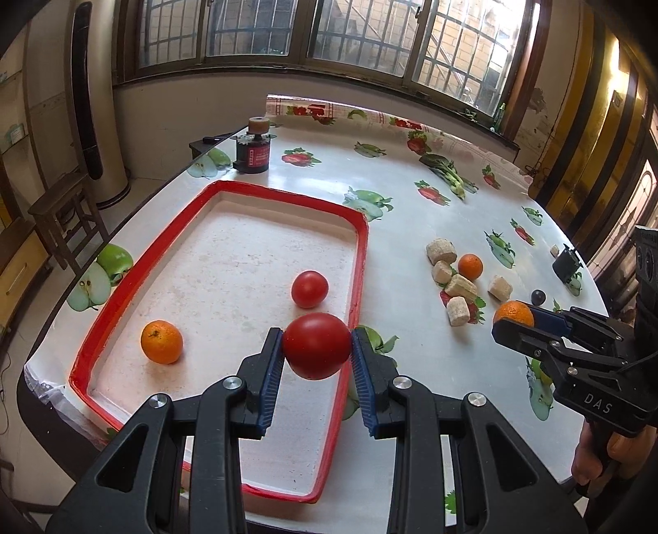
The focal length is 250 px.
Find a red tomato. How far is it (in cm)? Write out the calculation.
Location: (309, 290)
Endpoints: (295, 302), (322, 275)
Apparent size = √((322 - 295)² + (302 - 275)²) = 38 px
Real size ≈ 3.3 cm
Depth = focal length · real size / apparent size = 250 · 3.3 / 38 = 21.7 cm
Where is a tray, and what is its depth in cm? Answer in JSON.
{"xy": [218, 275], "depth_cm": 24.0}
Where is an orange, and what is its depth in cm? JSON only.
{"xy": [161, 340], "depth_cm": 15.6}
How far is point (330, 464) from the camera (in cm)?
12.1
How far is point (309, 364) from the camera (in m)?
0.10
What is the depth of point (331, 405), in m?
0.17
